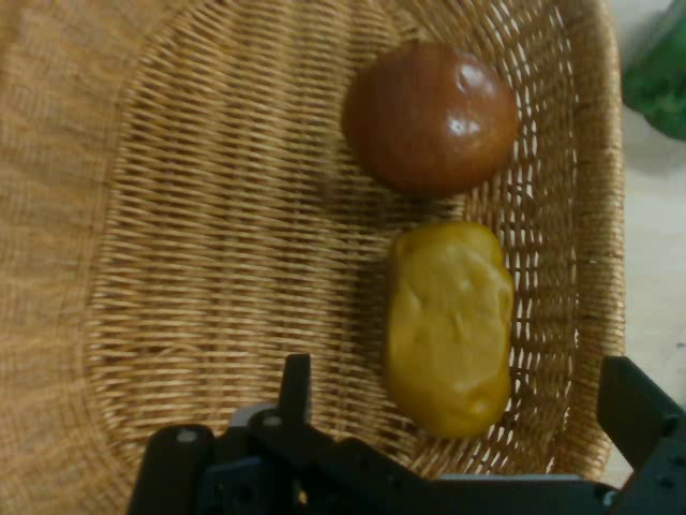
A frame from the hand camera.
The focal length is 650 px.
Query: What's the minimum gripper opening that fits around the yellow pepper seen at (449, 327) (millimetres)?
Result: about 50 millimetres
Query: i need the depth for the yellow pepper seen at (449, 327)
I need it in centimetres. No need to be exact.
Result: about 26 centimetres
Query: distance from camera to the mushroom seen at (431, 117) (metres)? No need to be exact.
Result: about 0.27 metres
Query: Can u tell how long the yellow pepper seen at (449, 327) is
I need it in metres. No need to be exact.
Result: about 0.09 metres
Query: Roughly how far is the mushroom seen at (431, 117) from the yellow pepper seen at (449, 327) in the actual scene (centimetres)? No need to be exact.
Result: about 9 centimetres
